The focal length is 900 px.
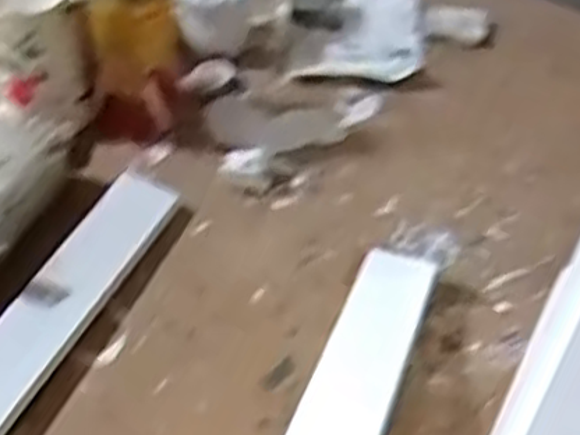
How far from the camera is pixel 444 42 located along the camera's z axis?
847 millimetres

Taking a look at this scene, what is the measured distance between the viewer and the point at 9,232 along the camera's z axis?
0.623 metres

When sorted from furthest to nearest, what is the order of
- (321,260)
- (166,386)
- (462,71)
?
1. (462,71)
2. (321,260)
3. (166,386)

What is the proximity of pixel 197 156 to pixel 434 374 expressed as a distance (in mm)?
266

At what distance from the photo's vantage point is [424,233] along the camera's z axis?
2.383 ft

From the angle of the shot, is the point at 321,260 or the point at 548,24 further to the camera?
the point at 548,24

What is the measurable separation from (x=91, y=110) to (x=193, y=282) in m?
0.176

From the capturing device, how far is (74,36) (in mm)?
680

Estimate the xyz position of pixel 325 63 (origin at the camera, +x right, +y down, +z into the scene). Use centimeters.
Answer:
(3.2, -14.1, 83.0)

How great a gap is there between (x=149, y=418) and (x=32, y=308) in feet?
0.377

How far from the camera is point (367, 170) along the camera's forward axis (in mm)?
752

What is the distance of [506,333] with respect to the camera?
2.224 feet

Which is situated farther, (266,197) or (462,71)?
(462,71)

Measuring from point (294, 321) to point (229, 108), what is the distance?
21.8 centimetres

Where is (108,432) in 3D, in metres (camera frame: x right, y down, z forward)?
(-0.122, 0.145, 0.593)

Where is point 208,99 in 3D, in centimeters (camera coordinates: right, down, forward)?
(-7.3, -10.5, 80.0)

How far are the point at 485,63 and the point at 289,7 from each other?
0.616ft

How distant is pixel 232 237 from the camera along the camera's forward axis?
0.703 meters

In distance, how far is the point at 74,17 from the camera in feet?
2.196

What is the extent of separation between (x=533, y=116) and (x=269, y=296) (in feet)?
0.997

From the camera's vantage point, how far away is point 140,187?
70.1 centimetres

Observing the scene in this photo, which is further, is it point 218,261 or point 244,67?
point 244,67

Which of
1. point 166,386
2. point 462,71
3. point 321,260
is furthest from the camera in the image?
point 462,71
